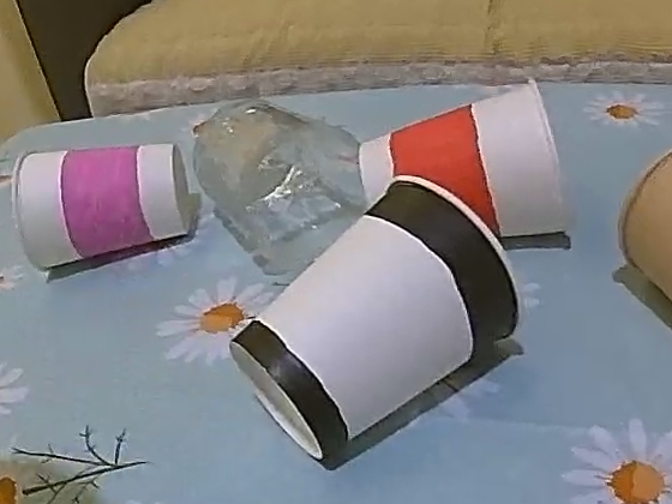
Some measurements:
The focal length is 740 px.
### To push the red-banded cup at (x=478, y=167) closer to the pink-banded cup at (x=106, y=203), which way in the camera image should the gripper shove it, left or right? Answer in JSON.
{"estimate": "left"}

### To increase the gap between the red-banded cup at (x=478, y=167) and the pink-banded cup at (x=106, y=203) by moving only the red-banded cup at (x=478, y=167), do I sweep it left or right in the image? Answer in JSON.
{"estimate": "right"}

